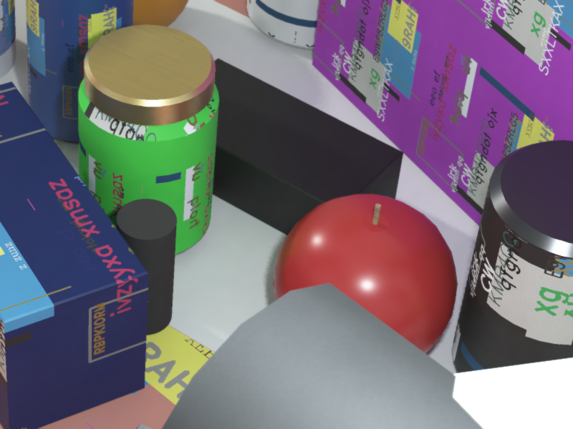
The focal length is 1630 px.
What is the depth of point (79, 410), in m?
0.710
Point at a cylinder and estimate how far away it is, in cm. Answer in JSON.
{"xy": [154, 252], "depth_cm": 71.3}
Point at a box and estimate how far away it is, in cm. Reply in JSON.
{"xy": [290, 153], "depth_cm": 80.0}
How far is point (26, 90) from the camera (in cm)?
87.1
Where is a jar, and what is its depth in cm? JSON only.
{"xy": [150, 124], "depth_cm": 72.3}
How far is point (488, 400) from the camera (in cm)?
36.1
